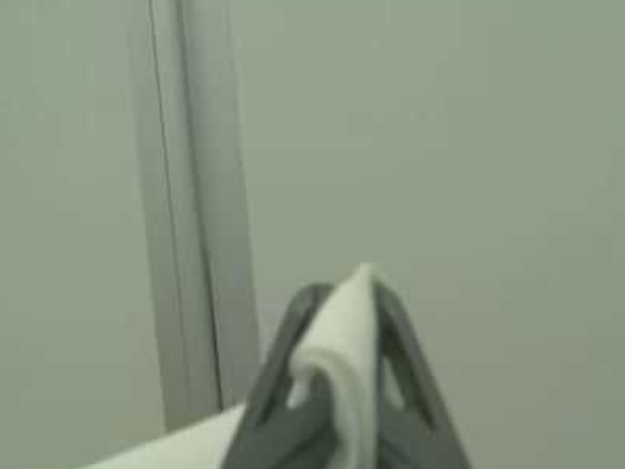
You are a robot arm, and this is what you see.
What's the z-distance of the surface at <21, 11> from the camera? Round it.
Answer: 58 cm
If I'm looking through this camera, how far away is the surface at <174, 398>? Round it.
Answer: 54 cm
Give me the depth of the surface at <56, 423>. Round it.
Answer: 56 cm
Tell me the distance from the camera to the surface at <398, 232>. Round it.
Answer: 50 cm
